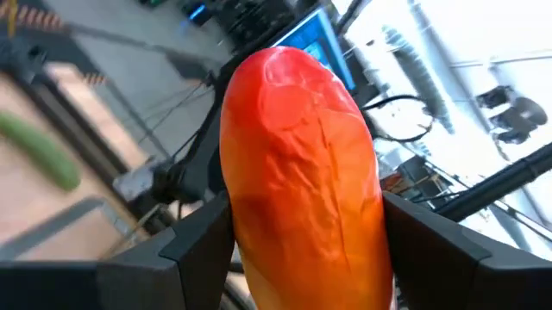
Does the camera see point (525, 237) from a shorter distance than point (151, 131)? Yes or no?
no
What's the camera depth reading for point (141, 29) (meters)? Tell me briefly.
I'd say 3.42 metres.
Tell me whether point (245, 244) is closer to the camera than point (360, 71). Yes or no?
yes
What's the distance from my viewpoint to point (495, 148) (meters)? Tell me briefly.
Around 3.47 metres.
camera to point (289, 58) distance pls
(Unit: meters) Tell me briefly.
Approximately 0.10 metres.
